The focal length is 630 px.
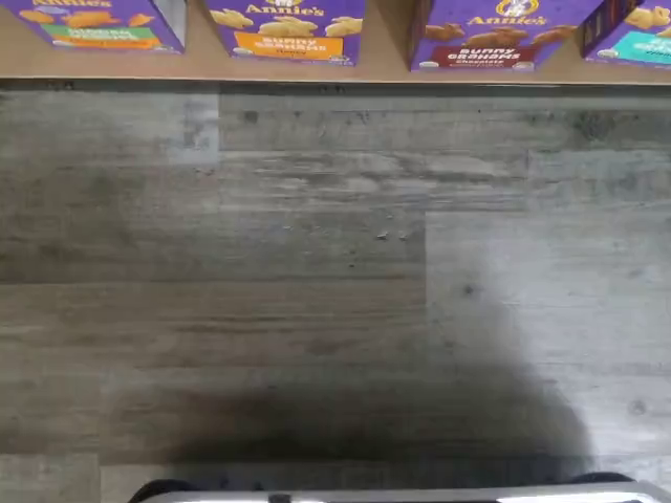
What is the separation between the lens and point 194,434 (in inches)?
29.51

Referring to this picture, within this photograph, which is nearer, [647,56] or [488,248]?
[647,56]

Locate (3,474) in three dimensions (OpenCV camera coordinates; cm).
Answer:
(-39.9, 24.7, 74.3)

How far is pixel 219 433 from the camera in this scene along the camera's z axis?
0.75 metres

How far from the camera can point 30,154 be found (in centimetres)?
75.1

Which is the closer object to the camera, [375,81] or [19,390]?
[375,81]

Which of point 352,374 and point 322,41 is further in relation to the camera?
point 352,374

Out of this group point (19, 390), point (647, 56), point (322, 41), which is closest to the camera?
point (322, 41)

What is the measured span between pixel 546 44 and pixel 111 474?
667 millimetres

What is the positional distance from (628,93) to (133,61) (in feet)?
1.90

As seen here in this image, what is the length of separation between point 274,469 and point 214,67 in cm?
46.5

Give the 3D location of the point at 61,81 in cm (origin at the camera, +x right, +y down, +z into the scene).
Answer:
(-33.5, -21.5, 75.3)

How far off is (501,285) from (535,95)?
233 mm

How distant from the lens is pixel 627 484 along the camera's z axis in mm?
505

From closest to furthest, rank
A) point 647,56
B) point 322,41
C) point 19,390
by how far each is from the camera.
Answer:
point 322,41
point 647,56
point 19,390

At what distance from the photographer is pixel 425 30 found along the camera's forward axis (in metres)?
0.58

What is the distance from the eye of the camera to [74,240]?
75.1cm

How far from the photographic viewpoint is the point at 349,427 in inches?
29.72

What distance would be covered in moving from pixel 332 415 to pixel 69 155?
438 mm

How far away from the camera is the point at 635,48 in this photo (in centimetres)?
66.0

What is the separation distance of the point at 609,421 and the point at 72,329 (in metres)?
0.65

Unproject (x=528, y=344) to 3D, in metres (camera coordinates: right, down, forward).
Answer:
(0.222, 0.098, 0.763)

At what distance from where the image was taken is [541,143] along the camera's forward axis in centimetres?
76.9
